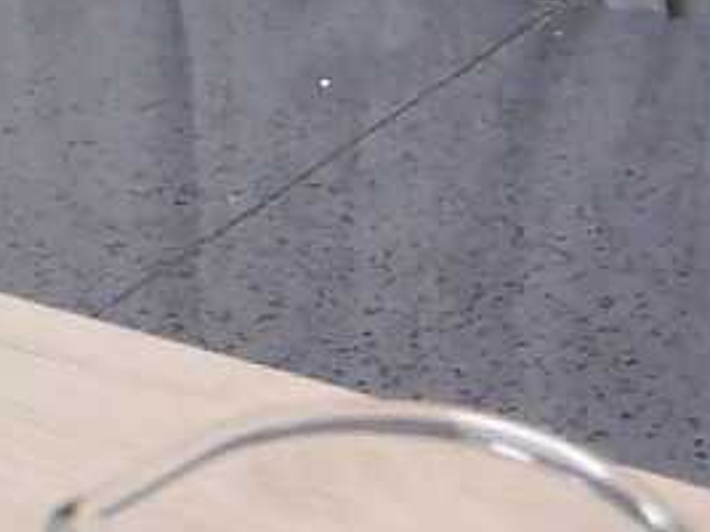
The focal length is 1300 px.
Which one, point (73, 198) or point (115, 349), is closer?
point (115, 349)

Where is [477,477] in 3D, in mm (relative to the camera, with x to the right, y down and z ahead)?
(10, 18, 107)

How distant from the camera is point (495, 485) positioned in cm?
10.7

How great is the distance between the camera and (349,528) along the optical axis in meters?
0.110

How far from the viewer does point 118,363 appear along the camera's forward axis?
9.89 inches

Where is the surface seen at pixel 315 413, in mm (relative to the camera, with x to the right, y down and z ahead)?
(-3, 12, 108)

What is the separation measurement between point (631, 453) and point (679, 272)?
83mm

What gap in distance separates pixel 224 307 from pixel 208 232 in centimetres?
4.3

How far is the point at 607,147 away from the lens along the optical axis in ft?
1.304

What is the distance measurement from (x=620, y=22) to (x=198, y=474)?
438 millimetres

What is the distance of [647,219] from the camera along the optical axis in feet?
1.149

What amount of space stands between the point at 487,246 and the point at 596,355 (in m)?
0.058

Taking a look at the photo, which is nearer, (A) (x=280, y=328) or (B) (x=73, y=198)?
(A) (x=280, y=328)

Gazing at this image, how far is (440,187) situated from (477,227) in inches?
1.11

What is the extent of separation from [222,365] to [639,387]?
0.090 m

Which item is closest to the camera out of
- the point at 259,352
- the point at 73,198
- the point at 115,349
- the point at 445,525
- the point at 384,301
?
the point at 445,525

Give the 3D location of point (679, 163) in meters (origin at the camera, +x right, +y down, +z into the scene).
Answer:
(0.096, -0.030, 0.384)

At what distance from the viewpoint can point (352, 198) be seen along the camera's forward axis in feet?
1.199

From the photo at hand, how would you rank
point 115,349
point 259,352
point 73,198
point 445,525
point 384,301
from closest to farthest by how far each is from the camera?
1. point 445,525
2. point 115,349
3. point 259,352
4. point 384,301
5. point 73,198

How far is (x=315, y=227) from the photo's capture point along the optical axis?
35.0 cm

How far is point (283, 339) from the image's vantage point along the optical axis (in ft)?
0.970

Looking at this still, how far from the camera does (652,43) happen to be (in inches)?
19.22

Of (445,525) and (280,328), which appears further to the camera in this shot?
(280,328)
